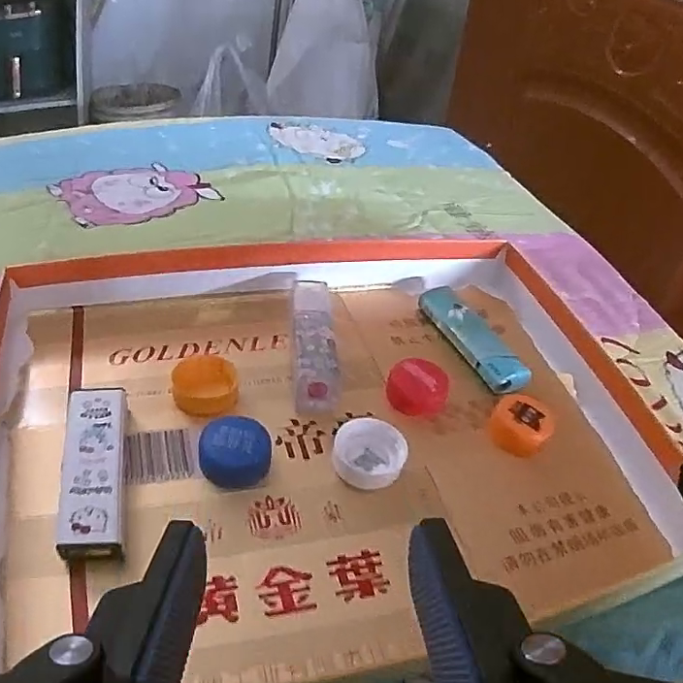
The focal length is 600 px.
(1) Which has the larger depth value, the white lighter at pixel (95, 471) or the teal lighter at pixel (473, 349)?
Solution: teal lighter
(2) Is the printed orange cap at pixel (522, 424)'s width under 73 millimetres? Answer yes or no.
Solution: Yes
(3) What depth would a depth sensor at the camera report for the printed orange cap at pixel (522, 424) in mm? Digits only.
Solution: 261
